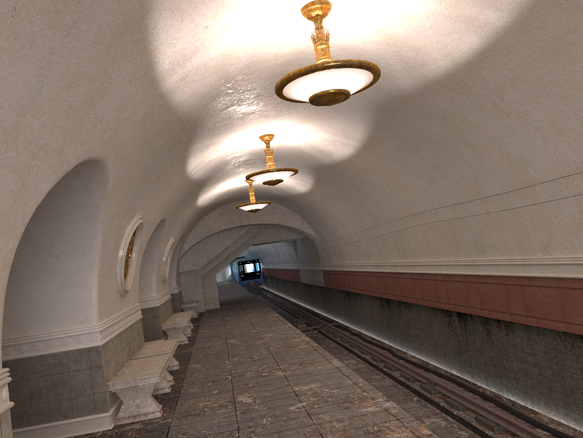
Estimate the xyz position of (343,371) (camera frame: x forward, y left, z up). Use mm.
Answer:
(7068, -729, -2132)

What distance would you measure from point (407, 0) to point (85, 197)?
3865 millimetres

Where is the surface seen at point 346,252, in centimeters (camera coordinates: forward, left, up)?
(1598, -174, -107)

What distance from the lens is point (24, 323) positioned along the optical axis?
5.89 m

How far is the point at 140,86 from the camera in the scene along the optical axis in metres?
4.48

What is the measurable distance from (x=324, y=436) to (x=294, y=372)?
2.77m

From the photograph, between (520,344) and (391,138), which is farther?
(391,138)

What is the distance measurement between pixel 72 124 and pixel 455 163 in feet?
18.2

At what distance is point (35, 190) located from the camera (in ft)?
11.8

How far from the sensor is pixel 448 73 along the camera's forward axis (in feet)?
19.1

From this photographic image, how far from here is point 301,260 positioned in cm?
2472

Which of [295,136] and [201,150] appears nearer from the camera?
[201,150]

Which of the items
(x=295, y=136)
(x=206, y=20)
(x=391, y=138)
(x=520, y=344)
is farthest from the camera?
(x=295, y=136)

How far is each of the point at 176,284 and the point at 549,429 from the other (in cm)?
1372

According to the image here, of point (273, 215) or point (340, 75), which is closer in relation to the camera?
point (340, 75)

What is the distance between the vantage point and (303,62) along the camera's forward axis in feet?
20.3

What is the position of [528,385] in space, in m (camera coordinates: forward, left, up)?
(7.34, -3.45, -2.41)

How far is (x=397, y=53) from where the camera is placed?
19.0 ft

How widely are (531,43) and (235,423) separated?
15.8ft

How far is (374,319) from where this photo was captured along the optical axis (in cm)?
1441

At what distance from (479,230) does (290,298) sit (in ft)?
78.3

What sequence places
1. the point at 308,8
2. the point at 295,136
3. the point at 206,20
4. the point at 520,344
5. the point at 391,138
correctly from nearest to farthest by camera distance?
1. the point at 206,20
2. the point at 308,8
3. the point at 520,344
4. the point at 391,138
5. the point at 295,136

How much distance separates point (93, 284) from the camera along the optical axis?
602 cm
